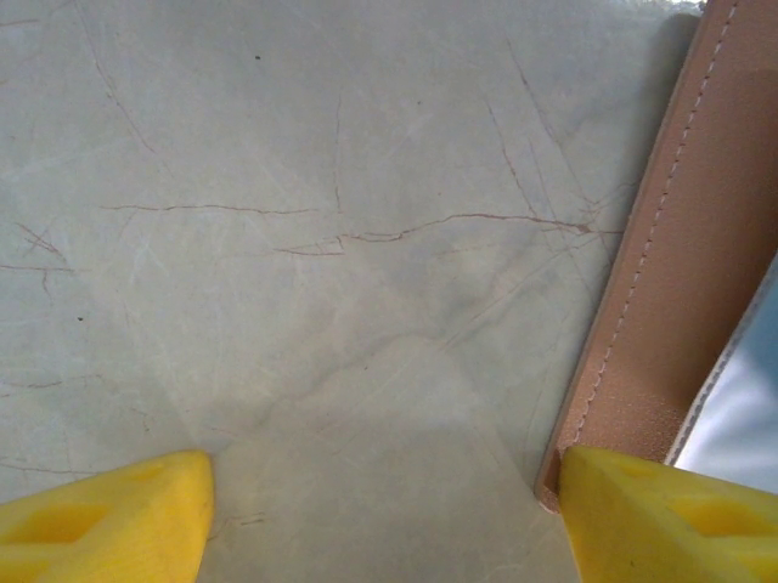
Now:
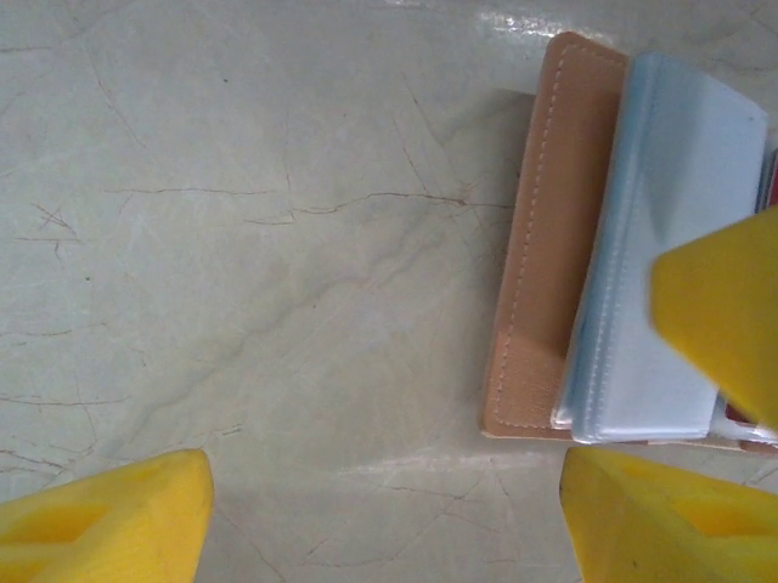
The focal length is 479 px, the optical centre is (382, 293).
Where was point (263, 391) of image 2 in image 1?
[293, 474]
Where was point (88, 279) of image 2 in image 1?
[81, 320]
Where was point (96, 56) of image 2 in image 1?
[94, 30]
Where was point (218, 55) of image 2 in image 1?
[248, 22]
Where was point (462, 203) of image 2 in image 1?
[585, 230]
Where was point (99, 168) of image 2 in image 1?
[95, 177]
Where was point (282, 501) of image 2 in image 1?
out of view
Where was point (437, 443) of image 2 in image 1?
[525, 560]
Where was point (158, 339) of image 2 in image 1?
[164, 399]
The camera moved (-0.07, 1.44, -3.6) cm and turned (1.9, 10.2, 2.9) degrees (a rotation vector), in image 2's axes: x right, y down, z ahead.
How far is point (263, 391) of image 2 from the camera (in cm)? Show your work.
Match in image 1: (293, 474)
Lens distortion: small
With the camera's turn undone = (293, 474) rotated by (-1.9, -10.2, -2.9) degrees = (209, 509)
Parallax in y = 509 - 391 = 118 px
Pixels from centre = 509 - 293 = 216 px
Depth = (focal length * move down - pixels from centre * move ahead) / parallax = (479 * 1.44 - 216 * (-3.6)) / 118 = (689.76 - (-777.6)) / 118 = 1467.36 / 118 = 12.4 cm
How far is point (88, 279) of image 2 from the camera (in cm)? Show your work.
Match in image 1: (81, 320)
Lens distortion: small
With the camera's turn undone = (81, 320) rotated by (-1.9, -10.2, -2.9) degrees = (-53, 361)
Parallax in x = -53 - 88 = -141 px
Pixels from centre = -53 - 382 = -435 px
Depth = (focal length * move right - pixels from centre * move ahead) / parallax = (479 * (-0.07) - (-435) * (-3.6)) / (-141) = (-33.53 - 1566) / (-141) = -1599.53 / (-141) = 11.3 cm
